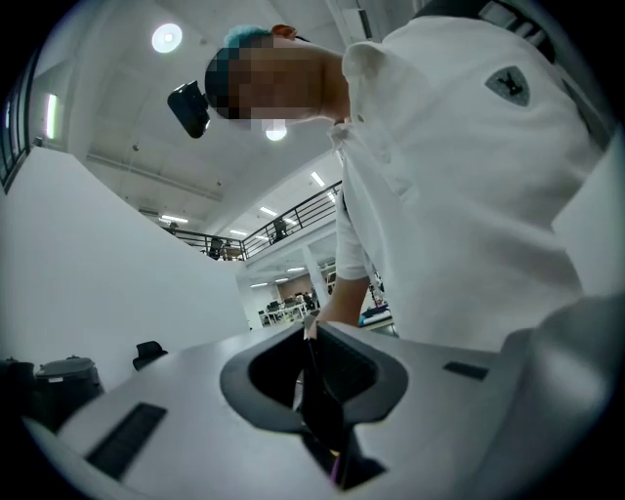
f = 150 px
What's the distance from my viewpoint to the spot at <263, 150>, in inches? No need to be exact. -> 173 in.
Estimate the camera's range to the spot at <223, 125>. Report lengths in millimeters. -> 3100 mm.
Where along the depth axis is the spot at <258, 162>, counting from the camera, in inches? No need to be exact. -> 180 in.
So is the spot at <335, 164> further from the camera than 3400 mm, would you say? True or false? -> True.
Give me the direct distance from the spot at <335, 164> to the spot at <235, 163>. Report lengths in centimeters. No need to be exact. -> 357 cm.
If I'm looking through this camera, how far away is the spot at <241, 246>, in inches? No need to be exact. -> 209 in.
